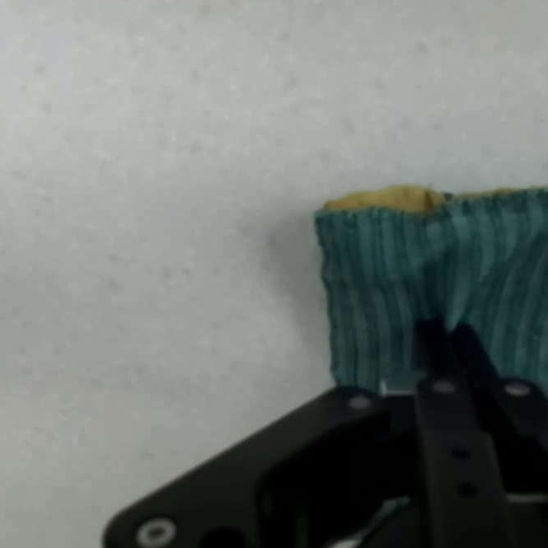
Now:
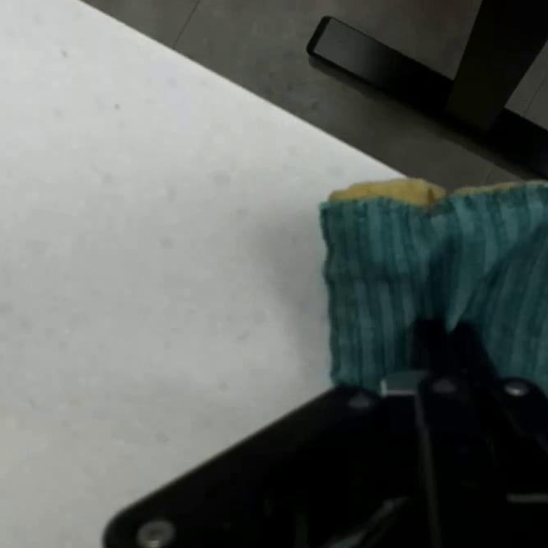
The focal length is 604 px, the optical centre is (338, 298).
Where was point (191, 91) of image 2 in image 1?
out of view
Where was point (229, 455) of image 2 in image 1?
on the gripper
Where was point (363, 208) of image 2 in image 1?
moved
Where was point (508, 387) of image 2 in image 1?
on the gripper
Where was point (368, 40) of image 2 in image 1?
out of view
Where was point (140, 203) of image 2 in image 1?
out of view
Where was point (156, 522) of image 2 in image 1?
on the gripper
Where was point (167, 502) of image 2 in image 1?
on the gripper
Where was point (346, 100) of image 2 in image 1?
out of view
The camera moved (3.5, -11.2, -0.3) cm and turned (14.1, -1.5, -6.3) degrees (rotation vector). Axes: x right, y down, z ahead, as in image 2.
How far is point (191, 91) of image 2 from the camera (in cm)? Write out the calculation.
Same point in image 1: out of view, so can't triangulate
Depth by eye ≈ 18.6 cm
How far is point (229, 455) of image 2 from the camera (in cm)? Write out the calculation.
Same point in image 1: it moves with the camera, so can't triangulate
Depth by eye ≈ 10.3 cm
